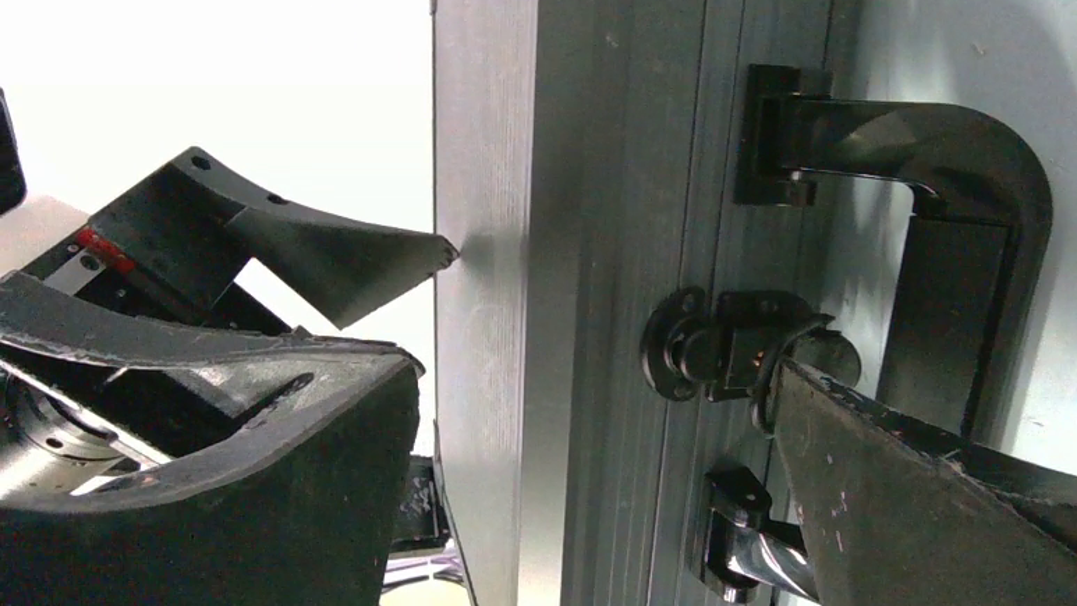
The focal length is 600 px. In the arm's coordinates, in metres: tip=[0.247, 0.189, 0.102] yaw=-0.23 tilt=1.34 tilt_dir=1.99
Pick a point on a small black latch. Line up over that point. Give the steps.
Small black latch: pixel (707, 351)
Spot straight below the gripper: (701, 363)
Gap right in the picture: about -0.001 m
Gap up in the picture: about 0.003 m
Picture right, in the arm's axes = (cos(yaw), sin(yaw)) = (cos(-0.23), sin(-0.23)) = (0.974, -0.228)
Picture up, in the arm's axes = (-sin(yaw), cos(yaw)) = (0.228, 0.974)
Move = gap right * picture right + gap up * picture up = -0.001 * (0.974, -0.228) + 0.003 * (0.228, 0.974) = (0.000, 0.003) m
Target = tip + move = (0.247, 0.189) + (0.000, 0.003) = (0.247, 0.192) m
Distance to move = sqrt(0.000^2 + 0.003^2) = 0.003 m
Lined up before the move (within 0.02 m)? 0.003 < 0.02, so yes
